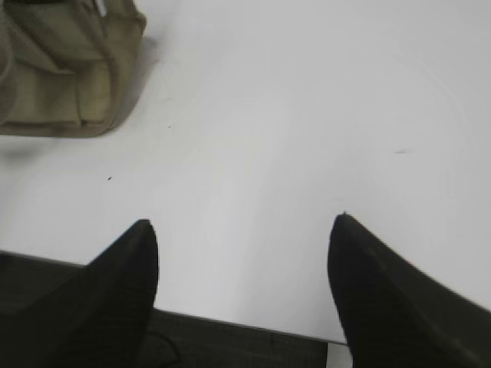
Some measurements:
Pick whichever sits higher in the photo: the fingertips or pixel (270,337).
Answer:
the fingertips
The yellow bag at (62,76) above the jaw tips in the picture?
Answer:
yes
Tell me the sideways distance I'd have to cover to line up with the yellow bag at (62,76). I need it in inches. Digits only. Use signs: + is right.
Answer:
-6
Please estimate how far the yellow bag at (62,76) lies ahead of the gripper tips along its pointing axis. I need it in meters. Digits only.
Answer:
0.26
